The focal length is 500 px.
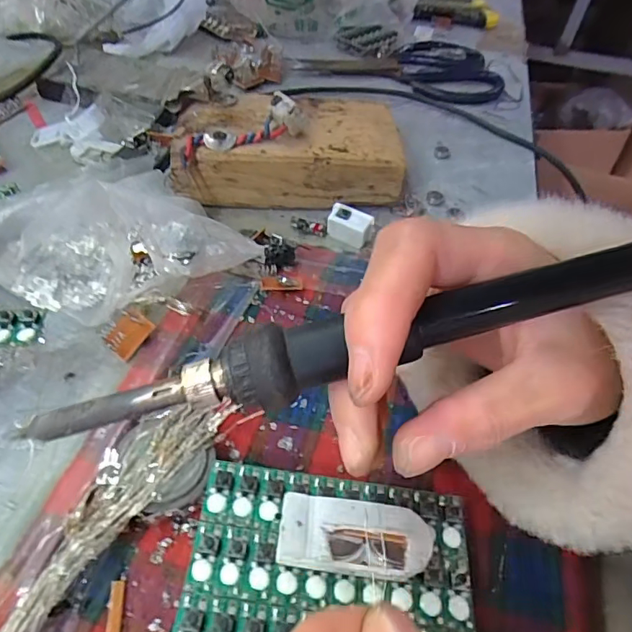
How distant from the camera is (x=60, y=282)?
259mm

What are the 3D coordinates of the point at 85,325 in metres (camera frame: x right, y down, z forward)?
(-0.116, 0.004, 0.247)

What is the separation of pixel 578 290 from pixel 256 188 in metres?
0.217

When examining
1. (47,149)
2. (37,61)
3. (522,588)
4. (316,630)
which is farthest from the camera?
(37,61)

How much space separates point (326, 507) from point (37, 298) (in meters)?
0.182

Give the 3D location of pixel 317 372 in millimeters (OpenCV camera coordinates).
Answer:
(0, 15, 134)

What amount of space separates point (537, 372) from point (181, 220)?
0.578 ft

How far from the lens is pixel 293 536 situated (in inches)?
6.58

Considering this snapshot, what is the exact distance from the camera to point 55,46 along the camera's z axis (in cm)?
39.2

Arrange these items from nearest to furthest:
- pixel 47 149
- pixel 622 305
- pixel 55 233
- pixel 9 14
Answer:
pixel 622 305
pixel 55 233
pixel 47 149
pixel 9 14

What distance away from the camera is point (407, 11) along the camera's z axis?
0.552 metres

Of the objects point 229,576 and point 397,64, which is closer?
point 229,576

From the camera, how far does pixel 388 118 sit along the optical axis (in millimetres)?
343

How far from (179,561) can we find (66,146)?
289mm

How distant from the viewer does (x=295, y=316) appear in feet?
0.861

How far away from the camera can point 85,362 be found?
235 millimetres

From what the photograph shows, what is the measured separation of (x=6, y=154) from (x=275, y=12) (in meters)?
0.290

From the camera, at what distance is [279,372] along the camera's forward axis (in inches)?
5.04

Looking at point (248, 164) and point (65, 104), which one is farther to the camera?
point (65, 104)

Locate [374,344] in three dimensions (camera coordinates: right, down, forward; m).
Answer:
(0.014, 0.007, 0.119)

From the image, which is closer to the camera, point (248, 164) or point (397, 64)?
point (248, 164)

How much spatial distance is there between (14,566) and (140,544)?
4.1cm

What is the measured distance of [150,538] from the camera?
0.608 feet
